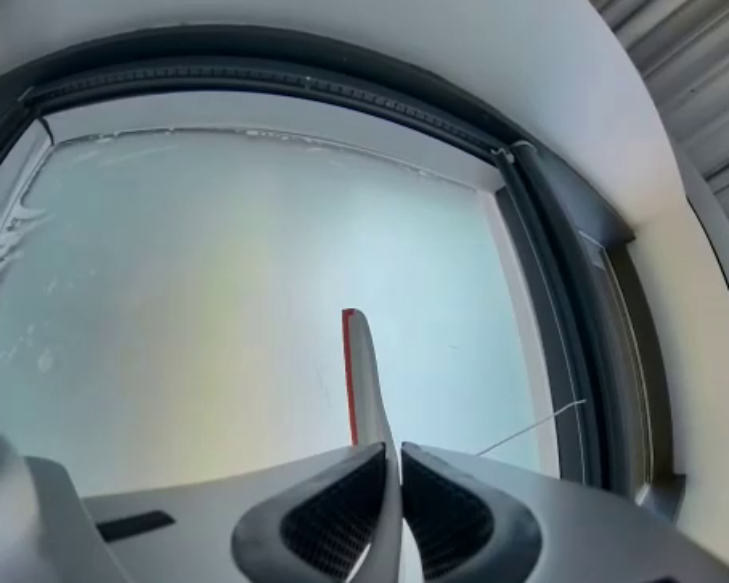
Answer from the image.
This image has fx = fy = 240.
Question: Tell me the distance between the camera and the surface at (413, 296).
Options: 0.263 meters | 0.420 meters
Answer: 0.263 meters

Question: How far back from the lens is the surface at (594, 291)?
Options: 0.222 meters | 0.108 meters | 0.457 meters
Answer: 0.222 meters

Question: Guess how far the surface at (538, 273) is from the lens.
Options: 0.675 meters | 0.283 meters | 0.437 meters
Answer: 0.283 meters

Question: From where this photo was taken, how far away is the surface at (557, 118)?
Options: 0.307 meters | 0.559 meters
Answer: 0.307 meters

